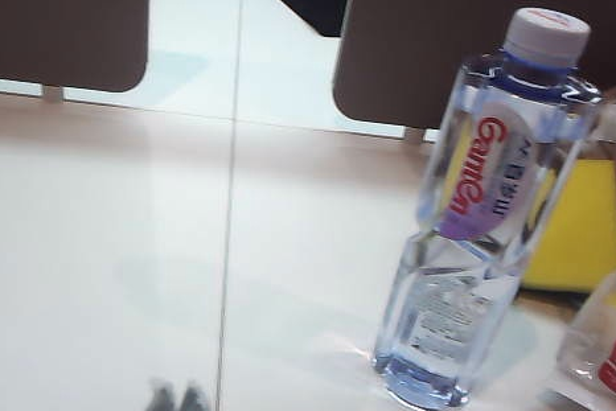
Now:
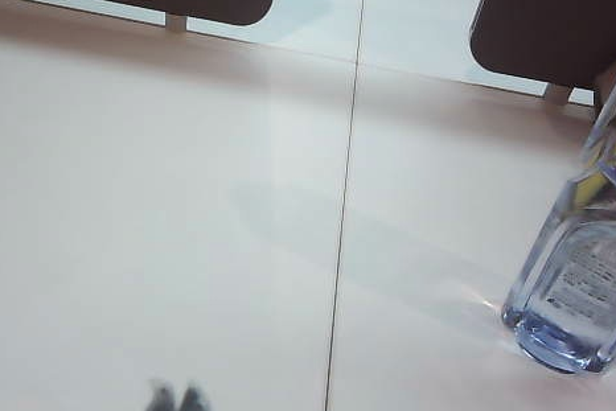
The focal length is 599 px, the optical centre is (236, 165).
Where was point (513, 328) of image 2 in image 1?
[382, 374]
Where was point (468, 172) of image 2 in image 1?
[339, 221]
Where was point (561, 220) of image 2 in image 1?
[409, 271]
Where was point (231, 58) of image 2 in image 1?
[112, 125]
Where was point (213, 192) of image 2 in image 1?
[97, 271]
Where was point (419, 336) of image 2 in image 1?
[299, 393]
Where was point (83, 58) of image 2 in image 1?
out of view
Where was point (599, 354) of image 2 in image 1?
[458, 389]
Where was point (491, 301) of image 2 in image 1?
[362, 349]
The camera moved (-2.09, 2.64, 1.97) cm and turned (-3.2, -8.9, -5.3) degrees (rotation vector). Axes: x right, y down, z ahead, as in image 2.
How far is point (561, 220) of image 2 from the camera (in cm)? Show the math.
In image 1: (409, 271)
Lens distortion: small
Without the rotation = (409, 271) rotated by (3.2, 8.9, 5.3) degrees = (503, 263)
Parallax in x = 503 - 561 = -58 px
Pixels from centre = 503 - 236 = 267 px
Depth = (focal length * move right - pixels from centre * move ahead) / parallax = (599 * (-2.09) - 267 * 1.97) / (-58) = (-1251.91 - 525.99) / (-58) = -1777.9 / (-58) = 30.7 cm
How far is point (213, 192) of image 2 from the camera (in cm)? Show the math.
In image 1: (97, 271)
Lens distortion: small
Without the rotation = (97, 271) rotated by (3.2, 8.9, 5.3) degrees = (186, 226)
Parallax in y = 226 - 192 = 34 px
Pixels from centre = 226 - 165 = 61 px
Depth = (focal length * move down - pixels from centre * move ahead) / parallax = (599 * 2.64 - 61 * 1.97) / 34 = (1581.36 - 120.17) / 34 = 1461.19 / 34 = 43.0 cm
